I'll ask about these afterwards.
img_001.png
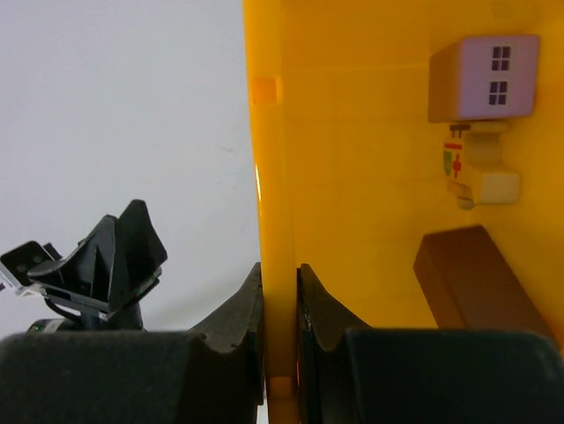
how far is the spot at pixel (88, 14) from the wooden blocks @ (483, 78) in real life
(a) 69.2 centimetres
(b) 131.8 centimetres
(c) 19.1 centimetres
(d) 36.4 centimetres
a
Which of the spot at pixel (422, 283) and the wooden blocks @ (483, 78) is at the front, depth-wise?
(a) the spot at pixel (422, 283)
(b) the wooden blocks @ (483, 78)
b
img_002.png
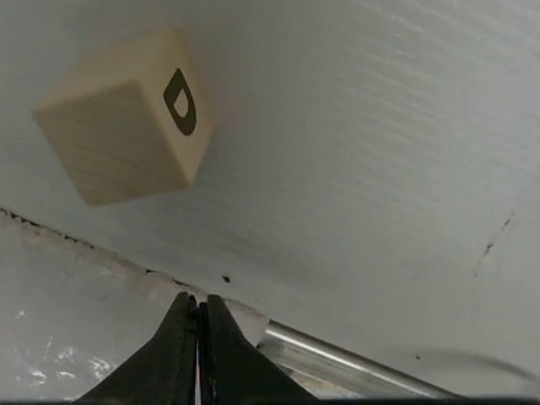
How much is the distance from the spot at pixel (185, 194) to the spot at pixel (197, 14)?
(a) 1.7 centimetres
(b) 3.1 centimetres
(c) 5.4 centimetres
c
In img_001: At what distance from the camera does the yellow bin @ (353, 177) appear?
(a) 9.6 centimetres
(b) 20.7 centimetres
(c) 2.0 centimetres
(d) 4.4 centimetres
b
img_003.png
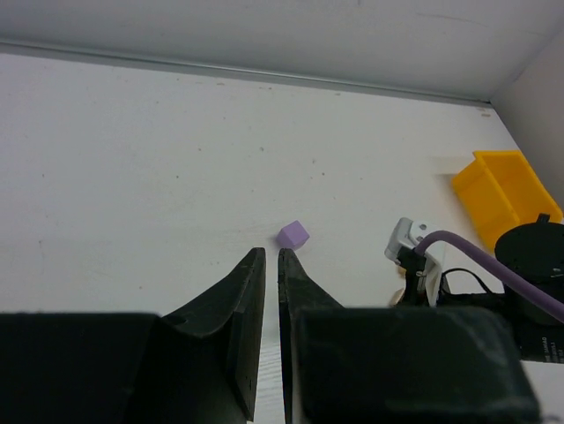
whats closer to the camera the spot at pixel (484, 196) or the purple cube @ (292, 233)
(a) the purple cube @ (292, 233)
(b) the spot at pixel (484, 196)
a
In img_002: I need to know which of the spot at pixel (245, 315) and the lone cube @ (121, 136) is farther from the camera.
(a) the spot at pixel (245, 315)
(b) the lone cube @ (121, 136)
a
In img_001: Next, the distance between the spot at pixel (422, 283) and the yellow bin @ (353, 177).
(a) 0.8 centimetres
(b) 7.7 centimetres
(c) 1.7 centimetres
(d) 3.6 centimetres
b
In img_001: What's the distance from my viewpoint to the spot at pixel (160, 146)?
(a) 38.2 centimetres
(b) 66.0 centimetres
b
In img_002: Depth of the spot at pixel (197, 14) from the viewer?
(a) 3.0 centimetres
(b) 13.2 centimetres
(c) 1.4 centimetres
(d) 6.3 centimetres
b
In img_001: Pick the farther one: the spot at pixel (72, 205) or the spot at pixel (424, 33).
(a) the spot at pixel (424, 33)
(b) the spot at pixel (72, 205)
b
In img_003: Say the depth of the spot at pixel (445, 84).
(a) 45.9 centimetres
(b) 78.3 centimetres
b
